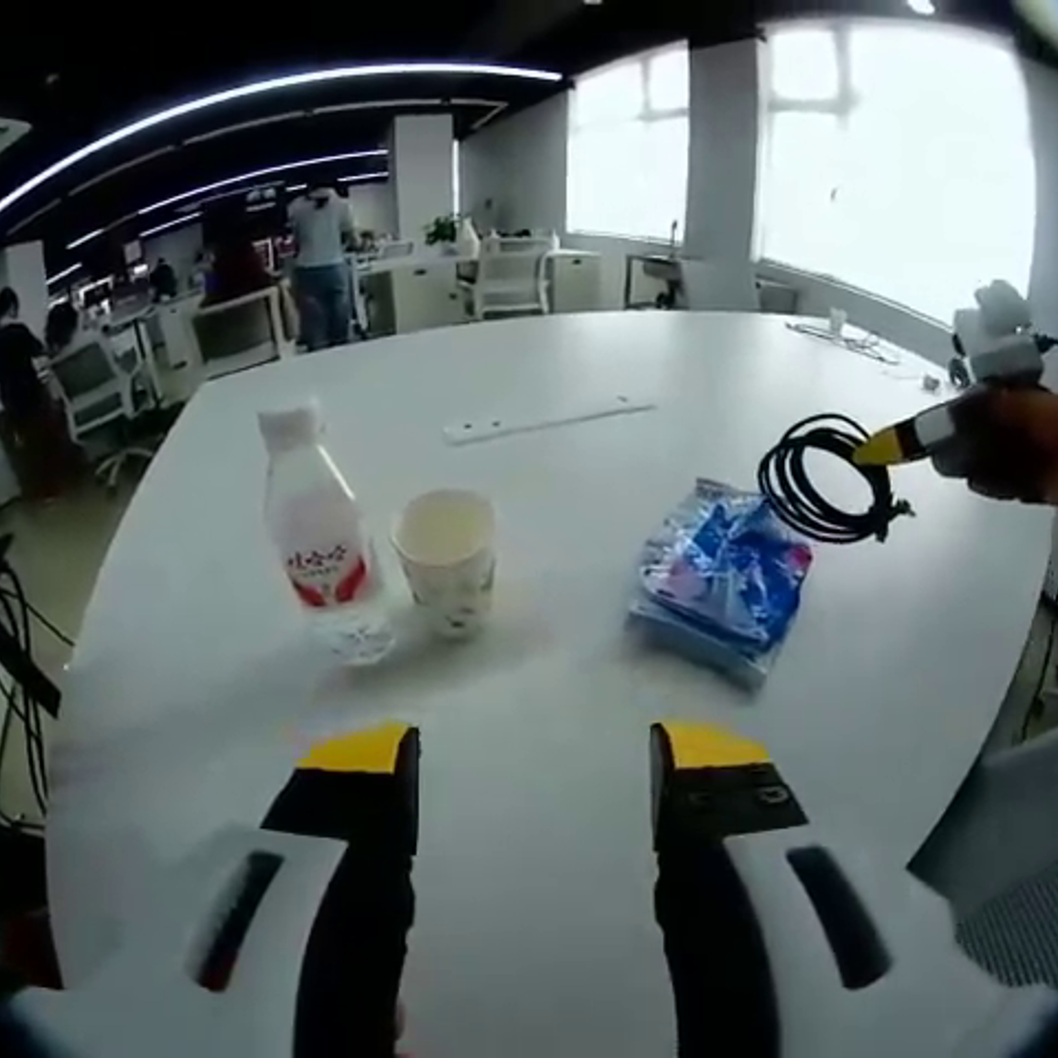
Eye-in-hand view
If this photo were printed on clear film and viewed from the back, would the blue tissue pack be on the right or left of the paper cup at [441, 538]?
left
Panning which way, right or left, would be a mistake if you want the blue tissue pack centred in the shot?
left
If this photo were printed on thin paper and viewed from the printed side, on which side would the plastic bottle at [318, 534] be: left or right?
left
